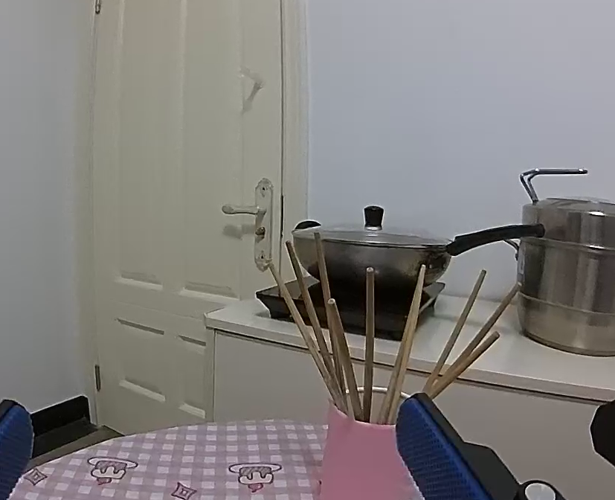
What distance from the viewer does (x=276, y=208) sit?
1260 millimetres

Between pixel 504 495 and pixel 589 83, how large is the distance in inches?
43.73

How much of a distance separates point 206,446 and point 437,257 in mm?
498

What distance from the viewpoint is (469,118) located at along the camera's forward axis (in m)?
1.018

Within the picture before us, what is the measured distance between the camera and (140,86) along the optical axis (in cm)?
145.0

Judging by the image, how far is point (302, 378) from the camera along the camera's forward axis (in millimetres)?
706

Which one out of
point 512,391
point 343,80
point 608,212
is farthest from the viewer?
point 343,80

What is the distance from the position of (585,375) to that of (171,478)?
0.563 meters

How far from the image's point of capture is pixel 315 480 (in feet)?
1.398

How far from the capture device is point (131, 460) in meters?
0.424

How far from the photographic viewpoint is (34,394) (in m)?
1.503

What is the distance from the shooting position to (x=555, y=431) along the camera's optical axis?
0.535m

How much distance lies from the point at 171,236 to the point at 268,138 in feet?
1.538

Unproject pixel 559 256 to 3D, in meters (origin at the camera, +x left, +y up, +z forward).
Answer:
(-0.413, -0.005, 0.667)

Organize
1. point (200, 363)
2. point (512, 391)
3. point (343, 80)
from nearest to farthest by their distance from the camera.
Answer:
point (512, 391)
point (343, 80)
point (200, 363)

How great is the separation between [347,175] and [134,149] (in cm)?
77.6

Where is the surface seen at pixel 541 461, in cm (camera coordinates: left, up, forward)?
(-34.7, -28.5, 54.2)

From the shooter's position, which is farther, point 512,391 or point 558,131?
point 558,131

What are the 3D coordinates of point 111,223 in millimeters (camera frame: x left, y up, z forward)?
(709, 102, 1568)

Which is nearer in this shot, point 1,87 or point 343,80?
point 343,80

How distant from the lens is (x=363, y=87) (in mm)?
1126

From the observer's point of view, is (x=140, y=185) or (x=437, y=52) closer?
(x=437, y=52)

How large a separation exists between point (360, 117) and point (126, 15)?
0.998m
